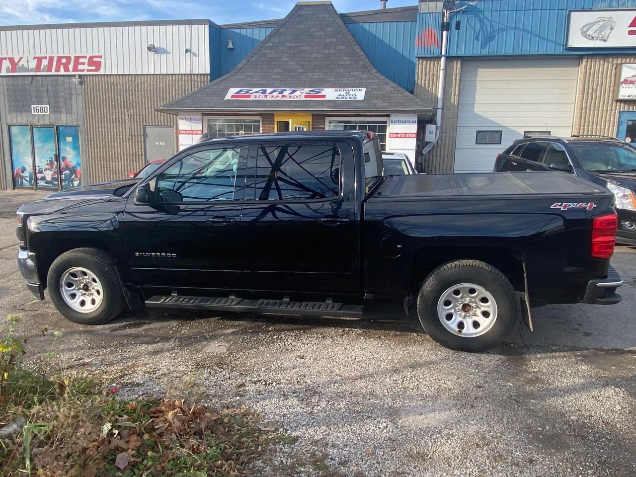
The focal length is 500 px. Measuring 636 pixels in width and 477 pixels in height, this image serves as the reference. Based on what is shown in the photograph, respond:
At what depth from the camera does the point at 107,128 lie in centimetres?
1744

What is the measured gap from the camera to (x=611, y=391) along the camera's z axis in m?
3.73

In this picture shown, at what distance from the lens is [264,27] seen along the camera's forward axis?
16.7m

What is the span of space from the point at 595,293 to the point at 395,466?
7.96 feet

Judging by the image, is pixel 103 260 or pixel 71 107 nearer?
pixel 103 260

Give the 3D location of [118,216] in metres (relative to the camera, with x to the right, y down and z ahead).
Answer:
(-1.93, -0.21, 4.80)

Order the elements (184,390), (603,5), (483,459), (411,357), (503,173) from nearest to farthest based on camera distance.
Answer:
(483,459)
(184,390)
(411,357)
(503,173)
(603,5)

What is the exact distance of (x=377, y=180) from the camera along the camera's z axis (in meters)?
5.13

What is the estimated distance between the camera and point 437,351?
175 inches

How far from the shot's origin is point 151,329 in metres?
5.01

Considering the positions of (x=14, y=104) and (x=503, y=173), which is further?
(x=14, y=104)

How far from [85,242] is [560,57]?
564 inches

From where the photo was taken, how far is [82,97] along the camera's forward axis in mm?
17391

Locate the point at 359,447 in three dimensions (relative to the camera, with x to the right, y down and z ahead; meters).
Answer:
(0.25, 1.27, 3.02)

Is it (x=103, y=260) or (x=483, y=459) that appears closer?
(x=483, y=459)

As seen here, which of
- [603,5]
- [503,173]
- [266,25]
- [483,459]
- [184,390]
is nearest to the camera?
[483,459]

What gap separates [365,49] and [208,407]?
14.5m

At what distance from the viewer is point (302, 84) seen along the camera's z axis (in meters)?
14.6

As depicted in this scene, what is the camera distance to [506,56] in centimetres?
1449

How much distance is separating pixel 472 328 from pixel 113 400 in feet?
9.61

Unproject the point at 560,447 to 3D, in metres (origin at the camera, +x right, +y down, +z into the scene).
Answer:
(1.48, 1.27, 3.02)

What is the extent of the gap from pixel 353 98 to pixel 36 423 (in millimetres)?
12263

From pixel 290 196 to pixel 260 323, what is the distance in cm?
143
